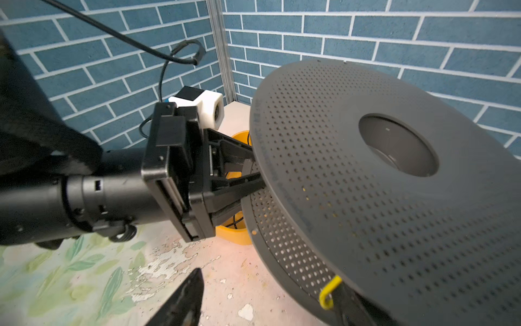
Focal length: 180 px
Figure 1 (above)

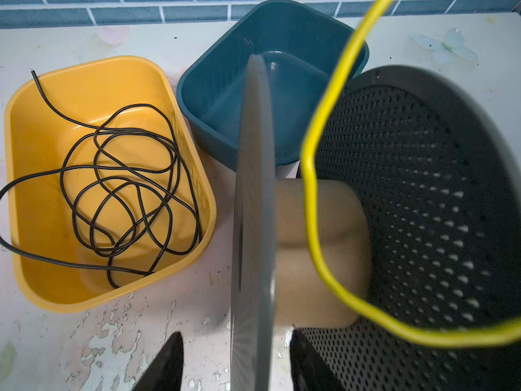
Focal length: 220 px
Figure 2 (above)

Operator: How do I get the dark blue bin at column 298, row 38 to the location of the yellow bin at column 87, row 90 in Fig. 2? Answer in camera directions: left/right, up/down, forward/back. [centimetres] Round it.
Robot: left: 28; down: 11; back: 7
